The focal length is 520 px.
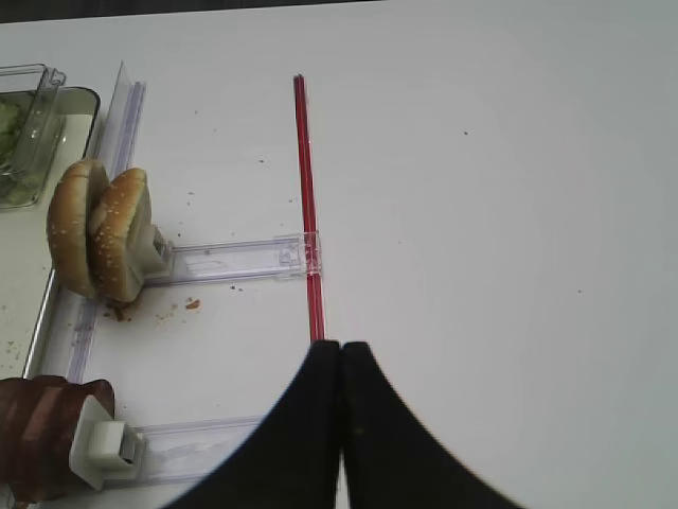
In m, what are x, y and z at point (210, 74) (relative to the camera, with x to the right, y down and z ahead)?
(-0.125, -0.155, 0.493)

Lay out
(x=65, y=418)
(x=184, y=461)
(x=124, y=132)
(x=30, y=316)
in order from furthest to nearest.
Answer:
1. (x=124, y=132)
2. (x=30, y=316)
3. (x=184, y=461)
4. (x=65, y=418)

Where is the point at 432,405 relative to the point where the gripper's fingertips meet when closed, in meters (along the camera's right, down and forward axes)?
(0.055, 0.068, 0.196)

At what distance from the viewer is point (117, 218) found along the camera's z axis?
29.7cm

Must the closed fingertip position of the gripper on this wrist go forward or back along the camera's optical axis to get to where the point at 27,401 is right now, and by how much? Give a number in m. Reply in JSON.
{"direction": "forward", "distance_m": 0.131}

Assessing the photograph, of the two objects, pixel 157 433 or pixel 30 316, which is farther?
pixel 30 316

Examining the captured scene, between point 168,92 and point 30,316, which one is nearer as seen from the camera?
point 30,316

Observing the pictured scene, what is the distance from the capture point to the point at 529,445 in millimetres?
304

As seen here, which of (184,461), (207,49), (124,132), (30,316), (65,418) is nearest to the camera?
(65,418)

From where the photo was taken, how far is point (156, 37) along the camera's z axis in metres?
0.524

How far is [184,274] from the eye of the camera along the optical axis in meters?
0.368

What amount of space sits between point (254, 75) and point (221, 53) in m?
0.048

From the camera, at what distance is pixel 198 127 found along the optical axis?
1.488ft

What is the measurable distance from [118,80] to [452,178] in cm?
31.1

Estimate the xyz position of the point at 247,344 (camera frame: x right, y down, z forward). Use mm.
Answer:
(-62, 69, 339)

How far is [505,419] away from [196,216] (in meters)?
0.258

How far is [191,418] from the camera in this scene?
1.030 feet

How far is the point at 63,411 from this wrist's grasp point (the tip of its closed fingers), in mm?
197

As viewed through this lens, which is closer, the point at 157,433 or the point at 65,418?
the point at 65,418

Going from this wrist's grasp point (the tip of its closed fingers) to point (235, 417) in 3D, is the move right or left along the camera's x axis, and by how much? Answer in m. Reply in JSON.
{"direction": "left", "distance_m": 0.064}

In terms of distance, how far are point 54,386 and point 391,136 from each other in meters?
0.309

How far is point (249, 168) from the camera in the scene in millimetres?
425

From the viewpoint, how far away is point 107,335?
34.2cm

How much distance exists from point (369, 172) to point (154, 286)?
18.7cm

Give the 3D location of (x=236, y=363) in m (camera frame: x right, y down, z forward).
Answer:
(-0.068, 0.080, 0.333)

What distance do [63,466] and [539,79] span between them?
474mm

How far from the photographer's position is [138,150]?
1.433 ft
